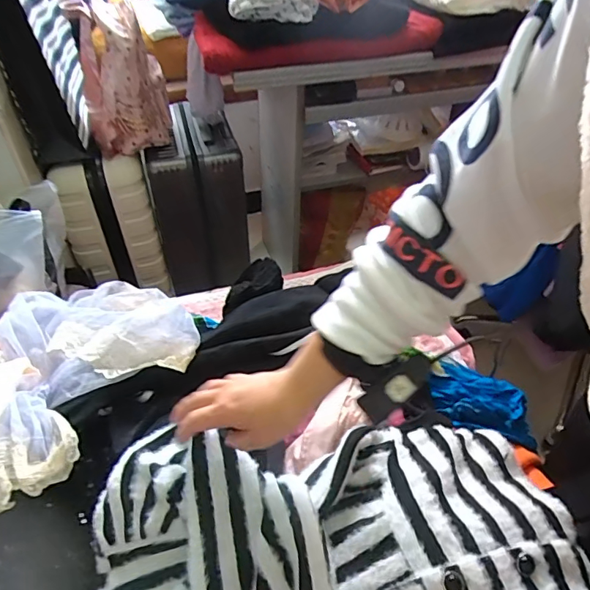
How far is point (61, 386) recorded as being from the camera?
54.6cm

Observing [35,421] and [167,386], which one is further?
[167,386]

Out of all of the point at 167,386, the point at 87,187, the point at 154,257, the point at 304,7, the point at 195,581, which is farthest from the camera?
the point at 154,257

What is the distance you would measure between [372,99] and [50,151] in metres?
0.740

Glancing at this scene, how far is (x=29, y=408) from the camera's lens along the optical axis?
51.2 centimetres

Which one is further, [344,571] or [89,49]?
[89,49]

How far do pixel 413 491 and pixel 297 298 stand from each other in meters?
0.296

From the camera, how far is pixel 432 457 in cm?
46.2

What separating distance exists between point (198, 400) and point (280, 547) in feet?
0.481

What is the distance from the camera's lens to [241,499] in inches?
17.33

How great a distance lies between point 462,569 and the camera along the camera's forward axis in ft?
1.240

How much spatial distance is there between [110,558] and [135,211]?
873mm

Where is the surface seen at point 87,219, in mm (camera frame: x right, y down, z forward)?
(-498, -182, 1129)

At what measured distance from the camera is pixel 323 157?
51.27 inches

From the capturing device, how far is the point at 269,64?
934mm

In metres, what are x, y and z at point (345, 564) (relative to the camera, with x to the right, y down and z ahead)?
(0.043, 0.231, 0.407)

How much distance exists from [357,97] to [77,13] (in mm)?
645

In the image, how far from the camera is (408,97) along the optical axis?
111.9cm

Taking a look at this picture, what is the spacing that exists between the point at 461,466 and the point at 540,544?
88mm

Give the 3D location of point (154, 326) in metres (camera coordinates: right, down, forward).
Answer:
(-0.167, 0.038, 0.564)

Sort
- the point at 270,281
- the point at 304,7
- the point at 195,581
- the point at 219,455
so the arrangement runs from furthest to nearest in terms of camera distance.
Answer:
1. the point at 304,7
2. the point at 270,281
3. the point at 219,455
4. the point at 195,581

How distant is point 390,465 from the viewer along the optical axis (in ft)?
1.473

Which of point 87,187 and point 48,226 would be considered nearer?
point 48,226
